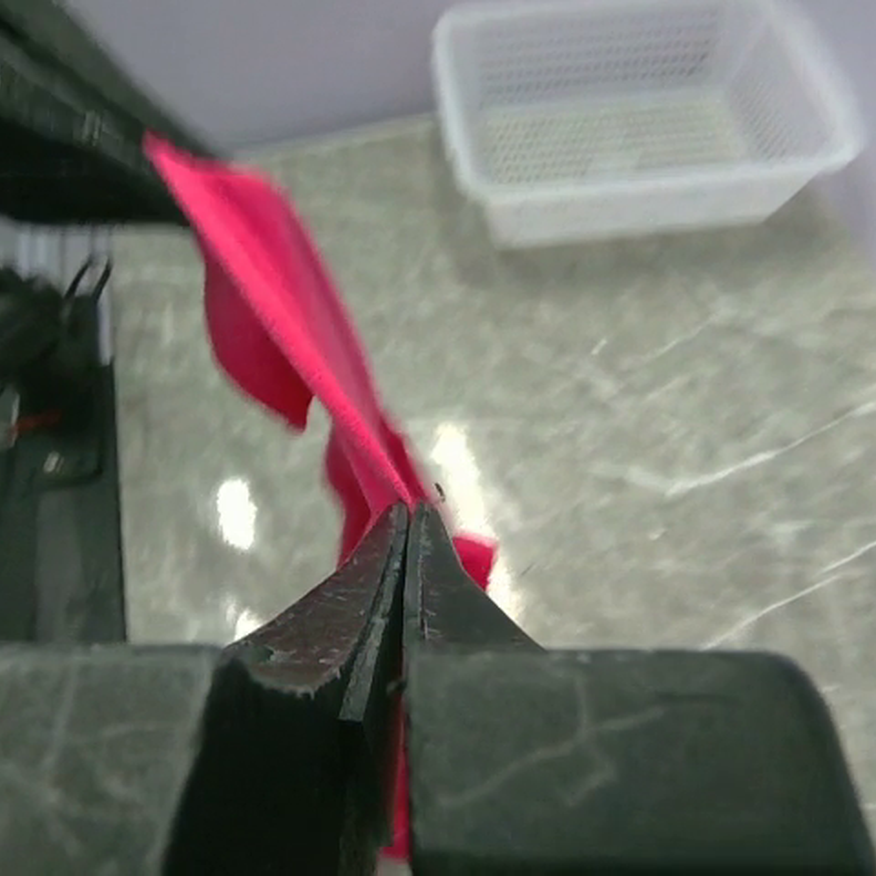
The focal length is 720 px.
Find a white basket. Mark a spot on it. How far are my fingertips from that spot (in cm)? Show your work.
Where the fingertips would meet: pixel (411, 523), depth ≈ 14.9 cm
White basket: pixel (599, 117), depth ≈ 77.5 cm
Ahead = object depth − fingertip depth = 77.5 − 14.9 = 62.6 cm
Right of the fingertips ≈ 18.1 cm
Down from the fingertips ≈ -36.2 cm
Straight-line distance = √(ahead² + right² + down²) = √(62.6² + 18.1² + (-36.2)²) = 74.5 cm
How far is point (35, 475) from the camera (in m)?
0.596
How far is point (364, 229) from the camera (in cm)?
71.9
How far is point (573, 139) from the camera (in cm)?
76.0
